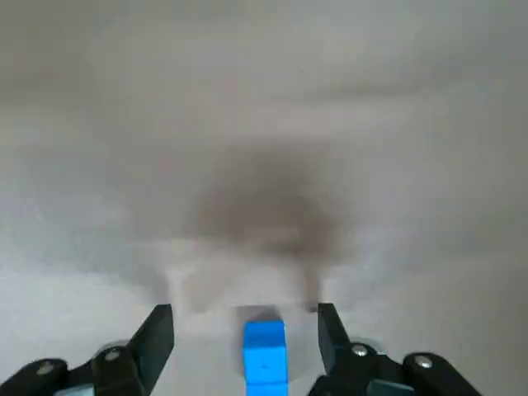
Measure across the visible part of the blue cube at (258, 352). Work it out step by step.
Actual size: about 1.9 cm
Opposite edges: (243, 353), (285, 351)
Apparent size = sqrt((285 - 243)^2 + (353 - 351)^2) = 42 px
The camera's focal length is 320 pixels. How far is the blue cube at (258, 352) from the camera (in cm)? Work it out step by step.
Distance = focal length * actual size / apparent size = 320 * 1.9 / 42 = 14.5 cm
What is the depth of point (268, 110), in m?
0.14
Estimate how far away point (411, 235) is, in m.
0.15
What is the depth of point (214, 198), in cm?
14.8
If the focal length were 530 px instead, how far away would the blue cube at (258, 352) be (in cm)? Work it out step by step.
Distance = focal length * actual size / apparent size = 530 * 1.9 / 42 = 24.0 cm
